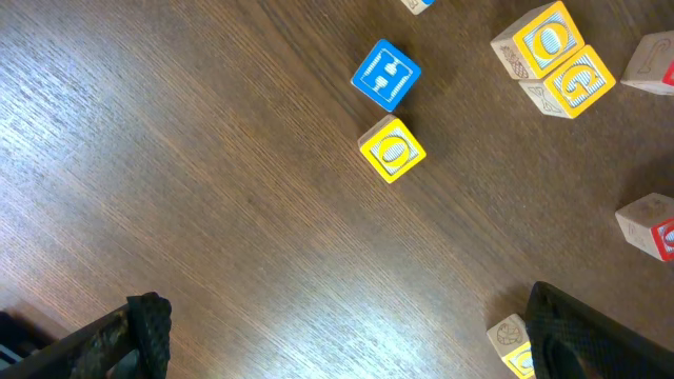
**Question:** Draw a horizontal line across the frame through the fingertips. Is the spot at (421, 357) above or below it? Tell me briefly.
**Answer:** In the frame, the spot at (421, 357) is below the fingertips.

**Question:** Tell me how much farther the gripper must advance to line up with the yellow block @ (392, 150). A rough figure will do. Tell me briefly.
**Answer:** 13 centimeters ahead.

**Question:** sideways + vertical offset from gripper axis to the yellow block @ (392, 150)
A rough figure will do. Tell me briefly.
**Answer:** Approximately 3 centimeters to the right and 0 centimeters up.

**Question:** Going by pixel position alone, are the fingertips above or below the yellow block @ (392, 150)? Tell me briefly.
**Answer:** In the photo, the fingertips are below the yellow block @ (392, 150).

